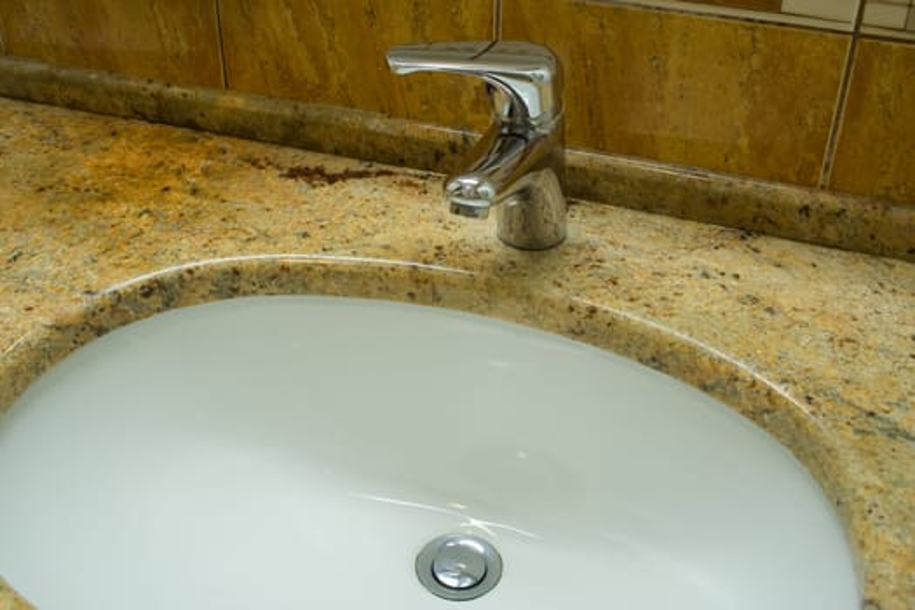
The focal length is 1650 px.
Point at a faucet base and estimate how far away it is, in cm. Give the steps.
Position in the image: (534, 213)
Edge pixels: (515, 246), (555, 173)
Apparent span = √((555 - 515)² + (246 - 173)²) = 83 px
Actual span ≈ 6.1 cm
Distance from the camera = focal length · actual span / apparent span = 1650 · 6.1 / 83 = 121.3 cm
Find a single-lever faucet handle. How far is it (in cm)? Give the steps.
Position in the image: (497, 68)
Edge pixels: (393, 47), (560, 93)
Apparent span = √((560 - 393)² + (93 - 47)²) = 173 px
Actual span ≈ 11.8 cm
Distance from the camera = focal length · actual span / apparent span = 1650 · 11.8 / 173 = 112.5 cm
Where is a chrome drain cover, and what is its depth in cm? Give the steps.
Position in the image: (459, 567)
Edge pixels: (417, 567), (501, 567)
Apparent span = 501 - 417 = 84 px
Actual span ≈ 6.0 cm
Distance from the camera = focal length · actual span / apparent span = 1650 · 6.0 / 84 = 117.9 cm
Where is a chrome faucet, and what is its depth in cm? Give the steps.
Position in the image: (509, 138)
Edge pixels: (476, 42), (542, 248)
Apparent span = √((542 - 476)² + (248 - 42)²) = 216 px
Actual span ≈ 14.8 cm
Distance from the camera = focal length · actual span / apparent span = 1650 · 14.8 / 216 = 113.1 cm
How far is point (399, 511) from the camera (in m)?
1.220
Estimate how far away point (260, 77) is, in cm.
136.0
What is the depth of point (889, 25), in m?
1.142
